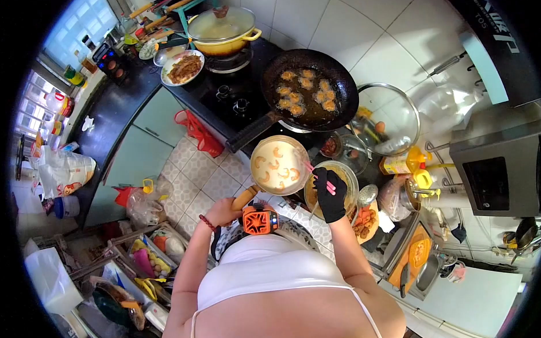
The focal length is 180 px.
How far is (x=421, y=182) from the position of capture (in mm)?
570

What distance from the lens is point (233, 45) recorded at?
0.479m

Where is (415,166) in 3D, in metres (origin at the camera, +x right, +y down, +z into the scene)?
(0.607, -0.019, 0.558)

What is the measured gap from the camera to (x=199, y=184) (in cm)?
136.2

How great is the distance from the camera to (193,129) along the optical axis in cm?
101.2

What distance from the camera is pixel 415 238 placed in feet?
2.285

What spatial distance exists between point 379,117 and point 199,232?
0.807 m

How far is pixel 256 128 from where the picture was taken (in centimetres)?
40.7

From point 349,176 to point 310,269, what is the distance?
1.528 ft

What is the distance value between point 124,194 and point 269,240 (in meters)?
1.088

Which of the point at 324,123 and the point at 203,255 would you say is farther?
the point at 324,123

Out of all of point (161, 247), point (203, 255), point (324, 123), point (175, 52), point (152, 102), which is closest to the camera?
point (203, 255)

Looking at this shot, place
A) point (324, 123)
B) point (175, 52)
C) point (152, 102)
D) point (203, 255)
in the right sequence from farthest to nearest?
1. point (152, 102)
2. point (175, 52)
3. point (324, 123)
4. point (203, 255)

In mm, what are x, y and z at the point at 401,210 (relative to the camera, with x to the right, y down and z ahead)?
(556, 174, 591)

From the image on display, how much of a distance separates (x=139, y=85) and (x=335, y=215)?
118.5 centimetres

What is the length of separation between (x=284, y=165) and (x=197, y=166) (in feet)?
3.397

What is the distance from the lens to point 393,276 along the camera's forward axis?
25.81 inches

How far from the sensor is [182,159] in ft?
4.540

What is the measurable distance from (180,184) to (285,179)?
1.123 metres

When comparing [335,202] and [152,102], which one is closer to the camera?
[335,202]

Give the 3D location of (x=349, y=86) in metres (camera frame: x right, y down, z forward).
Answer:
(0.261, -0.283, 0.508)

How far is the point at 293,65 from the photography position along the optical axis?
0.550m

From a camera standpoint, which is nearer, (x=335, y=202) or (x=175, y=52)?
(x=335, y=202)
